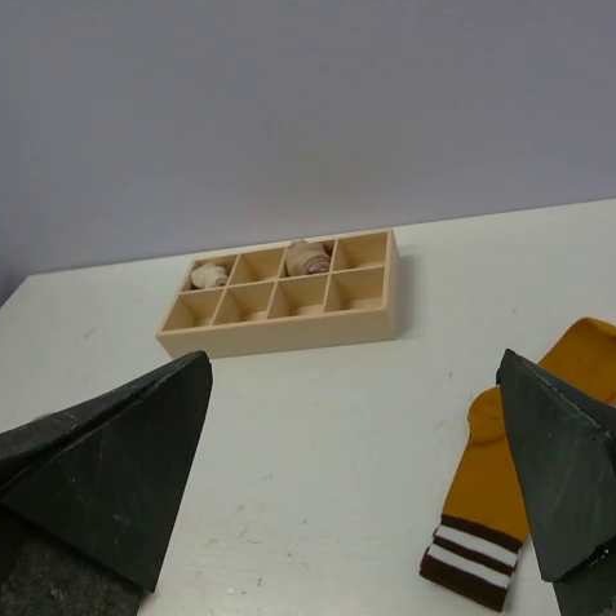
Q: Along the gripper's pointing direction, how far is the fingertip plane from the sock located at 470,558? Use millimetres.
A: 24 mm
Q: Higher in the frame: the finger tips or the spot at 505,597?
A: the finger tips
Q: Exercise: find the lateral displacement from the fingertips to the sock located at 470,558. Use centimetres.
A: right by 8.8 cm
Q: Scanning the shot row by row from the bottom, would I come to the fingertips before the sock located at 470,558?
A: no
